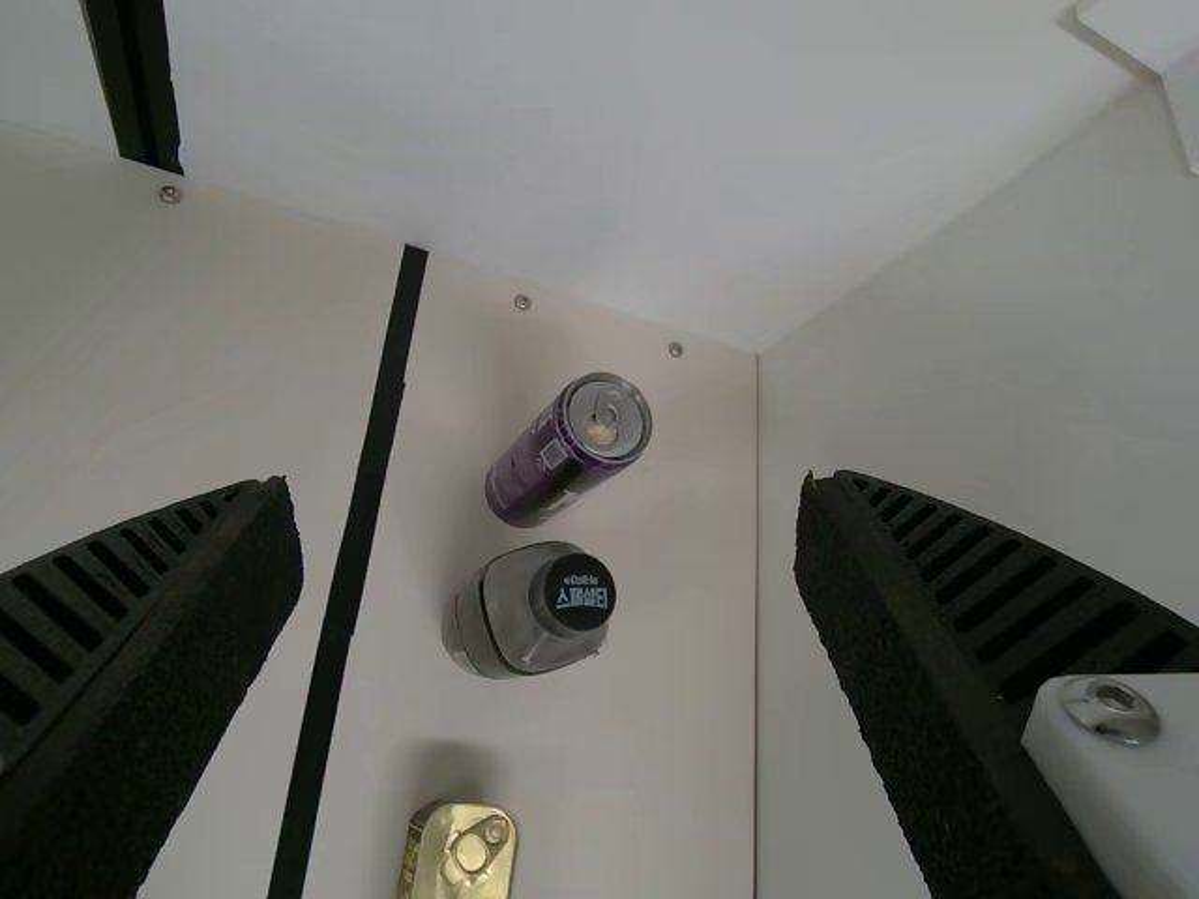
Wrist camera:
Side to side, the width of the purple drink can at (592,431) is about 54 millimeters.
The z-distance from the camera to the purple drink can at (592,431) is 403 millimeters.
